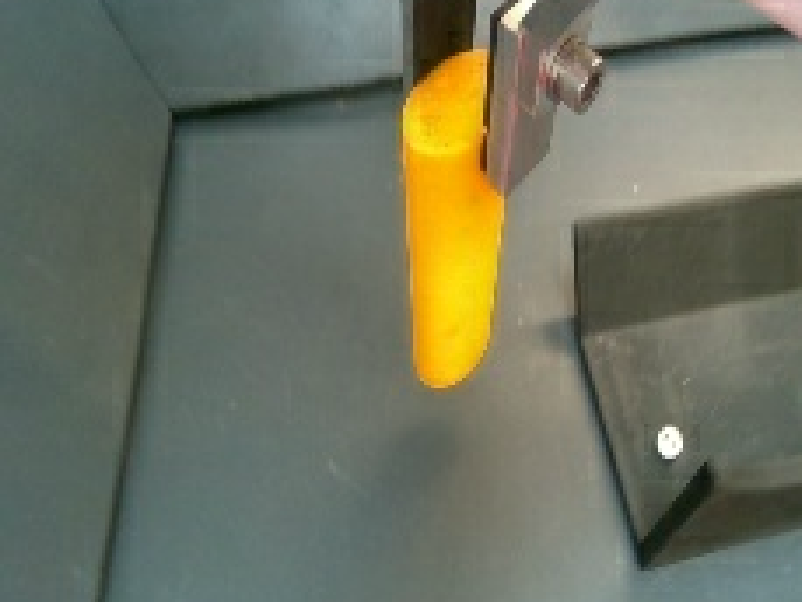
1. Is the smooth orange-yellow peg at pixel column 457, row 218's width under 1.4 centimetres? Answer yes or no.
No.
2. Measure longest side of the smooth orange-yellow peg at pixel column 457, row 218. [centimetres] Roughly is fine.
I'd guess 10 centimetres.
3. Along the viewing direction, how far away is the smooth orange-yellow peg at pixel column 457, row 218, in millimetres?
Maybe 158 millimetres.
